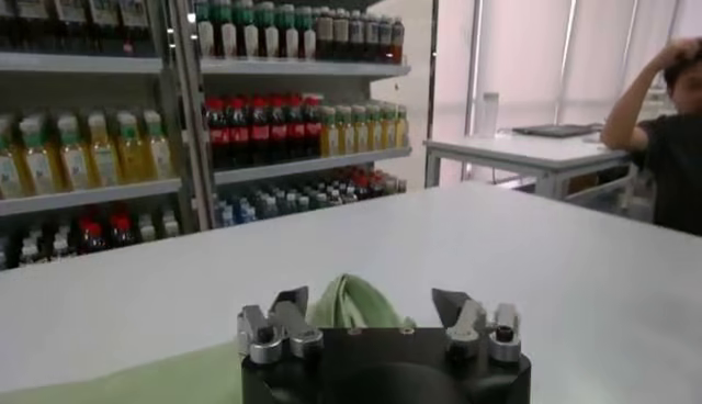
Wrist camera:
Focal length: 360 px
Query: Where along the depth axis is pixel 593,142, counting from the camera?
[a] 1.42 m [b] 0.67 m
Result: a
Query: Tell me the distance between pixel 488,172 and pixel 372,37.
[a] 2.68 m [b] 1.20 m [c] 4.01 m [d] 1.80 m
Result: d
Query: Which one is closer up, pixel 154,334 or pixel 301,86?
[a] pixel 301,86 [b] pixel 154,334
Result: b
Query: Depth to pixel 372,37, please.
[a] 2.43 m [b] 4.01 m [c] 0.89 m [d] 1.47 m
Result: d
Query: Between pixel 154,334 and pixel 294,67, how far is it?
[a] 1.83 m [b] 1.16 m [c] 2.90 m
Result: b
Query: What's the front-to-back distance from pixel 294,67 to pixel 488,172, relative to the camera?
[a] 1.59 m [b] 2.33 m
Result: a
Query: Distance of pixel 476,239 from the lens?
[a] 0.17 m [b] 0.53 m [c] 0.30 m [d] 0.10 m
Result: b
